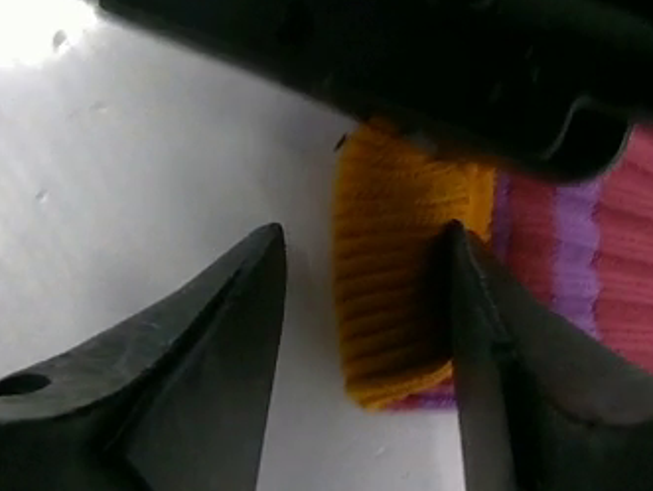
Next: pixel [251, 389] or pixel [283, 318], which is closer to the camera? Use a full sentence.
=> Pixel [251, 389] and pixel [283, 318] differ in depth, and the closer of them is pixel [251, 389].
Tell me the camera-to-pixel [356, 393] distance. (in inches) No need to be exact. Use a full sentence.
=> Along the camera's viewing axis, pixel [356, 393] is 6 inches out.
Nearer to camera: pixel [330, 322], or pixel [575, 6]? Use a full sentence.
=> Between pixel [330, 322] and pixel [575, 6], the one more in the foreground is pixel [575, 6].
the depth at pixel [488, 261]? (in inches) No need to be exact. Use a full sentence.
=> Pixel [488, 261] has a depth from the camera of 5 inches.
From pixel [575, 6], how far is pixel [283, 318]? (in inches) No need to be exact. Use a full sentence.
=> Pixel [283, 318] lies at a distance from pixel [575, 6] of about 4 inches.
